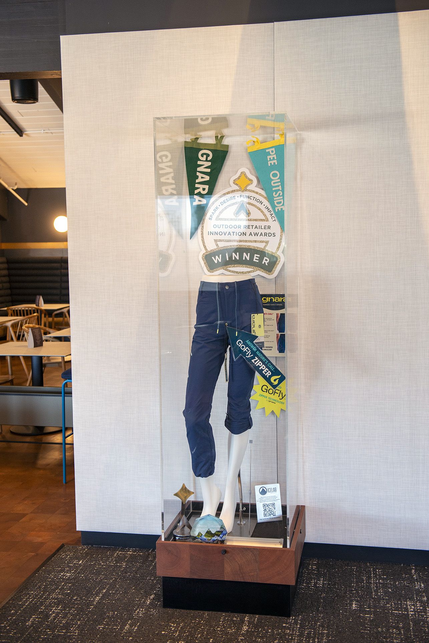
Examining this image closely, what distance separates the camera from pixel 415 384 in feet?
9.10

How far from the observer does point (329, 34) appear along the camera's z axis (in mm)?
2738

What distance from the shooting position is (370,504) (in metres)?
2.85

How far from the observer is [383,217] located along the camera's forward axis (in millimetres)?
2752

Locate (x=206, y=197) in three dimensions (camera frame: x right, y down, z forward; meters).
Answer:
(-0.03, -0.53, 2.48)

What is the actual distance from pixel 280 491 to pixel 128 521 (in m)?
0.96

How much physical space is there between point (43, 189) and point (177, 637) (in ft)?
35.9

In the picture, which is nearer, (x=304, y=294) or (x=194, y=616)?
(x=194, y=616)

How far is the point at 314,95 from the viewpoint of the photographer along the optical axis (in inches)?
109

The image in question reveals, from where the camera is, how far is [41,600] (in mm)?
2529

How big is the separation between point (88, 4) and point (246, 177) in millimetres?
1339

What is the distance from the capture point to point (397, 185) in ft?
8.96

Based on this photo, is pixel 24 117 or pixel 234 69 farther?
pixel 24 117

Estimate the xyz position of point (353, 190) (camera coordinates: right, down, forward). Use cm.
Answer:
(66, -62, 277)

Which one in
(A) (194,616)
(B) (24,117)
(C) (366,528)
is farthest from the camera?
(B) (24,117)

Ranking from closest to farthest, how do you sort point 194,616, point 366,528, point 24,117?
1. point 194,616
2. point 366,528
3. point 24,117

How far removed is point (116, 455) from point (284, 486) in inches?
38.0

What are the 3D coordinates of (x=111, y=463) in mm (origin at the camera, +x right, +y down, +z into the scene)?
(-538, 743, 3070)

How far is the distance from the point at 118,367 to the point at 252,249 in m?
1.04

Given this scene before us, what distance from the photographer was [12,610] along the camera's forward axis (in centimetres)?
246

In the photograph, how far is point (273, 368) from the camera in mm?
2463

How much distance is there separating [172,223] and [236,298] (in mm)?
435

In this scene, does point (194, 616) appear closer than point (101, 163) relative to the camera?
Yes
